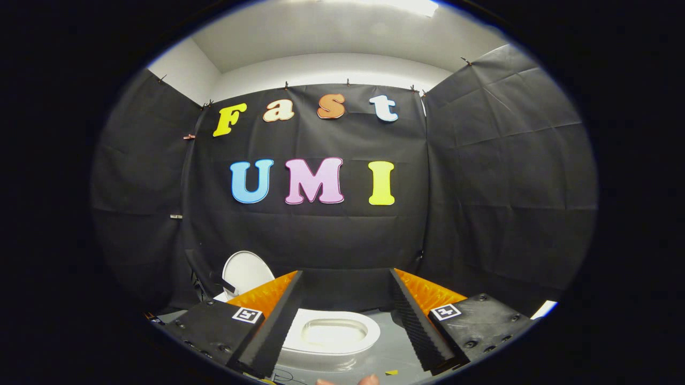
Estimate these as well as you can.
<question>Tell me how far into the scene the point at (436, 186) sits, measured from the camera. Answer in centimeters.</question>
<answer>102.2 centimeters.</answer>
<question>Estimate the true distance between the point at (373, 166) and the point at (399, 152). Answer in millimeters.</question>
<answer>219 millimeters.</answer>
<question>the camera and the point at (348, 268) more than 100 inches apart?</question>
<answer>Nope.</answer>
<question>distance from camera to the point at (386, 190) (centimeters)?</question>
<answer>107.6 centimeters.</answer>
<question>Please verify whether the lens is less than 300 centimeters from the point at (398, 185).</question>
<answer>Yep.</answer>
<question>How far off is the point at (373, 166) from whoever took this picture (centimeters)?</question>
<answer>108.2 centimeters.</answer>
